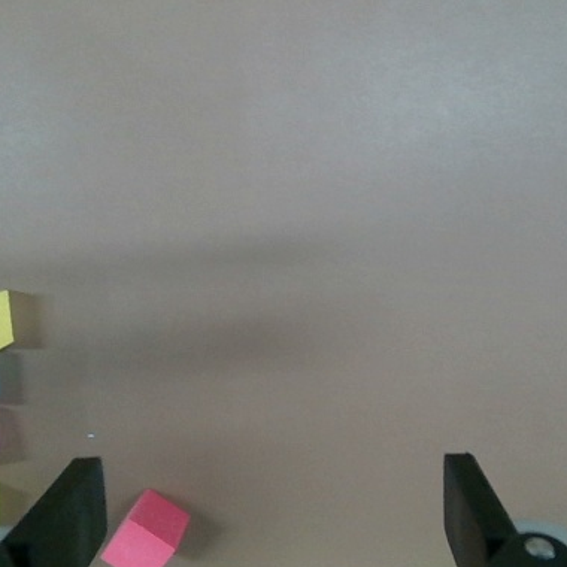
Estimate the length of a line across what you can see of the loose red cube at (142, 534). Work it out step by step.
True span: about 6.5 cm
Edges: (122, 521), (173, 554)
Span in pixels = sqrt((173 - 122)^2 + (554 - 521)^2) = 61 px
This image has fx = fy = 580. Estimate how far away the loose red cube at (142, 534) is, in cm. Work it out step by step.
Distance = focal length * true span / span in pixels = 580 * 6.5 / 61 = 61.8 cm
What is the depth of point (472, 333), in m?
0.610
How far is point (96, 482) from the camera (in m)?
0.143
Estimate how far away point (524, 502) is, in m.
0.638
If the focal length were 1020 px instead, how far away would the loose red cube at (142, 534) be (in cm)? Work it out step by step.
Distance = focal length * true span / span in pixels = 1020 * 6.5 / 61 = 108.7 cm
